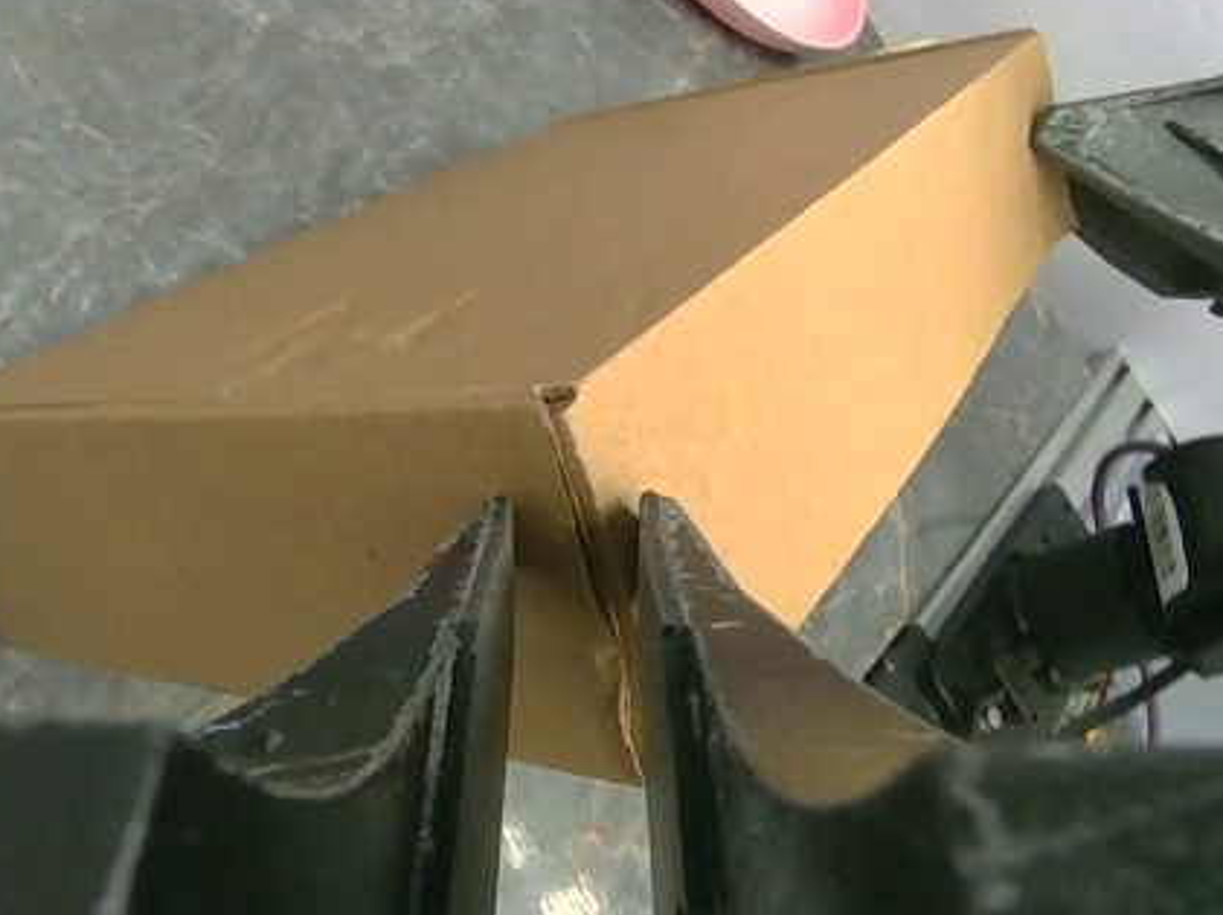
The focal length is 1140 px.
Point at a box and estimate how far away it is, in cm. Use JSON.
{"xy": [730, 300], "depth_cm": 17.4}
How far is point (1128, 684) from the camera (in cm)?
58.7
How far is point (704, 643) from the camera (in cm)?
9.8
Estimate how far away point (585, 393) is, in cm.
14.3
